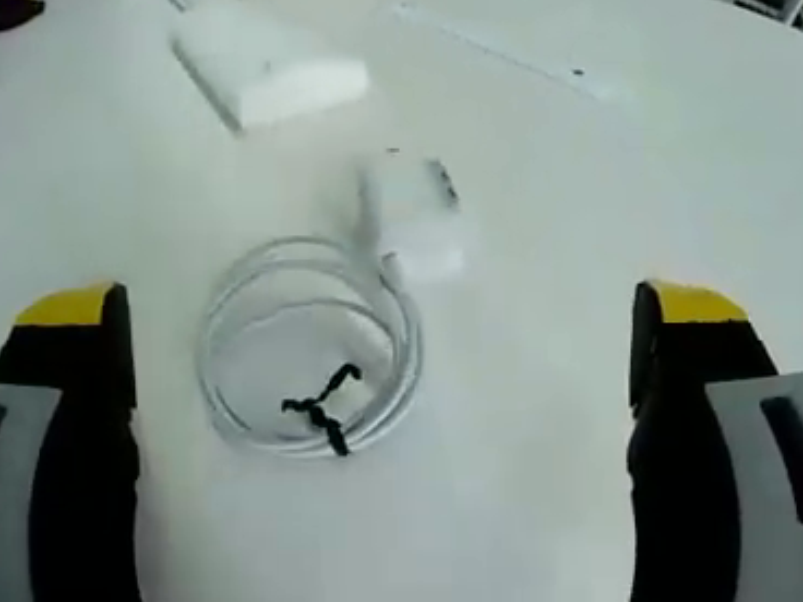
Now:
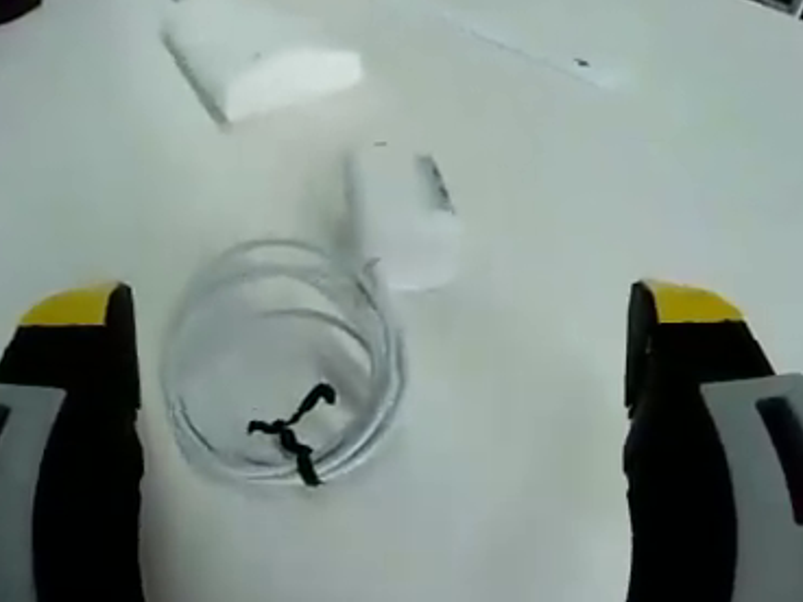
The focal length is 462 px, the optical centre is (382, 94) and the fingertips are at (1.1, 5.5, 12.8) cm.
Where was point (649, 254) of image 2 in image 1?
[647, 258]
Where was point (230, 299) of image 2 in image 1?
[257, 291]
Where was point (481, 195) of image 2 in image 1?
[487, 198]
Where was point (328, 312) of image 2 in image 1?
[351, 301]
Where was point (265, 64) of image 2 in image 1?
[275, 74]
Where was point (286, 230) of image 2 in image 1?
[305, 228]
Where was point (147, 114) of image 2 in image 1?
[161, 121]
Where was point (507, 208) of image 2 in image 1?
[508, 210]
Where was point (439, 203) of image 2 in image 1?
[448, 204]
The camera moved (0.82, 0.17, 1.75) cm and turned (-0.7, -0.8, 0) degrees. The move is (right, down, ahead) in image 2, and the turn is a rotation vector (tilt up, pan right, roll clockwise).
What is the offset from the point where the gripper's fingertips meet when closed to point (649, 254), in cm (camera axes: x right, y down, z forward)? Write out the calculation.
In image 1: (647, 258)
Lens distortion: too large to triangulate
Depth: about 17.1 cm
Right of the camera: about 11.8 cm
Down from the camera: about 7.1 cm
Offset = (right, down, depth) - fingertips = (11.8, 7.1, 17.1) - (1.1, 5.5, 12.8) = (10.7, 1.6, 4.3) cm
Would the fingertips close on that exact spot? no
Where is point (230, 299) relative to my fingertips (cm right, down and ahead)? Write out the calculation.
In image 1: (257, 291)
Lens distortion: too large to triangulate
Depth: about 15.8 cm
Right of the camera: about -5.9 cm
Down from the camera: about 7.9 cm
Offset = (right, down, depth) - fingertips = (-5.9, 7.9, 15.8) - (1.1, 5.5, 12.8) = (-7.0, 2.4, 3.0) cm
Would the fingertips close on that exact spot? no
